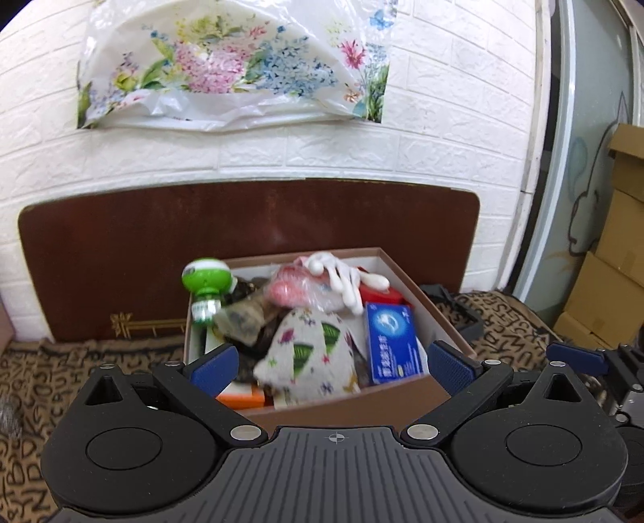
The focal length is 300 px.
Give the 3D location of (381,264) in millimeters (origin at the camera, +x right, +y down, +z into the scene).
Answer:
(79, -15, 497)

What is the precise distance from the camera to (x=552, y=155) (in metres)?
0.63

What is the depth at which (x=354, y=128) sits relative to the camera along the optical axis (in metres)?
0.45

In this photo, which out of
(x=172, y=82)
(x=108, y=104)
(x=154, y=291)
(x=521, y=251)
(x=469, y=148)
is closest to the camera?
(x=108, y=104)

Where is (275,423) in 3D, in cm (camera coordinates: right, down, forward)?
(-5.1, 13.2, 23.8)

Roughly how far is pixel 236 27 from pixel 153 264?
1.165 ft

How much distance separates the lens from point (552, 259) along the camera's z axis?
832 millimetres

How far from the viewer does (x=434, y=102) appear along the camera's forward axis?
47.0 cm

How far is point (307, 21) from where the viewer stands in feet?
0.91

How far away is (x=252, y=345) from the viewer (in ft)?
0.97

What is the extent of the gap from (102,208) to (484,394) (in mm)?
483

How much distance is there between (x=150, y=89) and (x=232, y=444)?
0.43 m

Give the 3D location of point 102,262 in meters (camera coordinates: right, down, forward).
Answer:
(-0.362, -0.017, 0.370)

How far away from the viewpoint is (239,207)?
1.360 ft

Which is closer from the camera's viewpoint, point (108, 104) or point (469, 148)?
point (108, 104)

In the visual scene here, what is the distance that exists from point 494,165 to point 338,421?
0.62 meters

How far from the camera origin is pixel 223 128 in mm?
357

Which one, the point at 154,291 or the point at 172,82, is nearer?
the point at 172,82

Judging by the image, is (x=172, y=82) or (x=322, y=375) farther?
(x=172, y=82)

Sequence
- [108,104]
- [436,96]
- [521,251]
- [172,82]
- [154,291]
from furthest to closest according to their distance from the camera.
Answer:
[521,251], [436,96], [154,291], [172,82], [108,104]

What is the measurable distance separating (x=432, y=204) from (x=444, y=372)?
45.5cm

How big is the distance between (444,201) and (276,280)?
1.168ft

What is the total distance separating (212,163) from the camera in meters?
0.40
